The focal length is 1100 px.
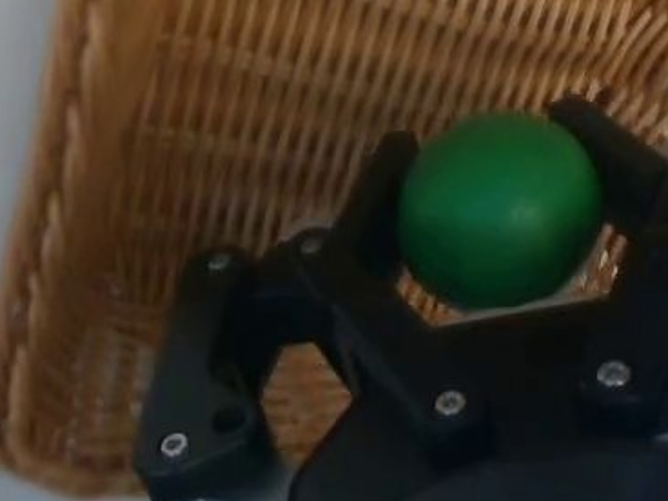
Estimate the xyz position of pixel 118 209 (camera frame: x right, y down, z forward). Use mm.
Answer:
(-60, -11, 312)

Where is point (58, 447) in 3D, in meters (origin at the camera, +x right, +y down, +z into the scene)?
(-0.075, 0.053, 0.300)

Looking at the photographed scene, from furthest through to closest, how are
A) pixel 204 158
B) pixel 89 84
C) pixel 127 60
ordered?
pixel 204 158 → pixel 127 60 → pixel 89 84

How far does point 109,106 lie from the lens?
0.253m

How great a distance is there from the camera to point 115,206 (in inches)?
12.18

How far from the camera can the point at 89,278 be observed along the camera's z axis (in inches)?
12.32

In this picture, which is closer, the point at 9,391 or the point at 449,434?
the point at 449,434

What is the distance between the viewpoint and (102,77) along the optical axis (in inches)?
9.18

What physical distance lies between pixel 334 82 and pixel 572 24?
2.67 inches

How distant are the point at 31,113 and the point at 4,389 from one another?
79 mm

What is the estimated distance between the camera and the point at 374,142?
0.317 meters

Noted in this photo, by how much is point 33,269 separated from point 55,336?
3.3 centimetres

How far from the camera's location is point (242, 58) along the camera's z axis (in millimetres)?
296

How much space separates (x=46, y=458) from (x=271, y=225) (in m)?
0.093

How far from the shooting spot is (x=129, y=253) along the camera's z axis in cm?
32.6

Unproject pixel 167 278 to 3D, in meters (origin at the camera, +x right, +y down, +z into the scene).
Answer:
(-0.051, 0.009, 0.336)

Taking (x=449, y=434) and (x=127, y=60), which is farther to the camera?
(x=127, y=60)

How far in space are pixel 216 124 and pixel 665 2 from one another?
0.128 m

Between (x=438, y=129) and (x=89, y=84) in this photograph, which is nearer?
(x=89, y=84)

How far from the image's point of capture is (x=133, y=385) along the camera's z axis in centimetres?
33.4

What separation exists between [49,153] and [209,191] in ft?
0.283

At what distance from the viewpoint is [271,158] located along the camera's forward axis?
31.7cm

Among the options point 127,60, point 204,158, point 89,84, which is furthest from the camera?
point 204,158
